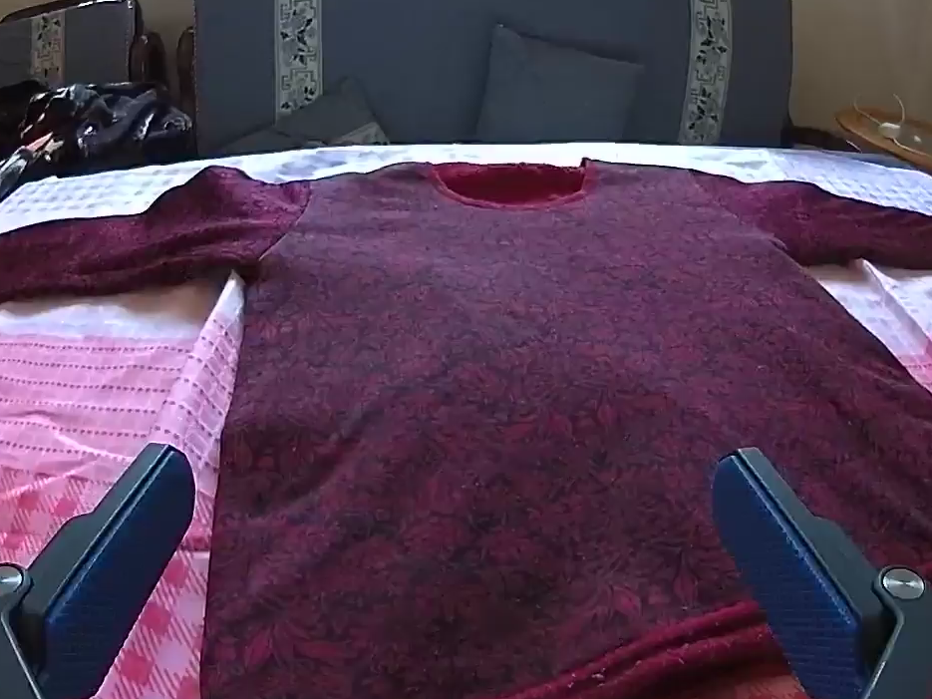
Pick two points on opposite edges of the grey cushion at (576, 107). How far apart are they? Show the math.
Actual size ~ 32.7 cm
Endpoints: (486, 82), (626, 121)
Apparent size = sqrt((626 - 486)**2 + (121 - 82)**2) = 145 px
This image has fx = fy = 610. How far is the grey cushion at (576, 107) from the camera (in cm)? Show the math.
Depth = focal length * actual size / apparent size = 610 * 32.7 / 145 = 137.6 cm
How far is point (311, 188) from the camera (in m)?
0.55
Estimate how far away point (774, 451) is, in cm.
26.8
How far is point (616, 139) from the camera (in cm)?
132.0
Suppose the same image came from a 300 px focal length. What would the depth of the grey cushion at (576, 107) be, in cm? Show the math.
Depth = focal length * actual size / apparent size = 300 * 32.7 / 145 = 67.7 cm
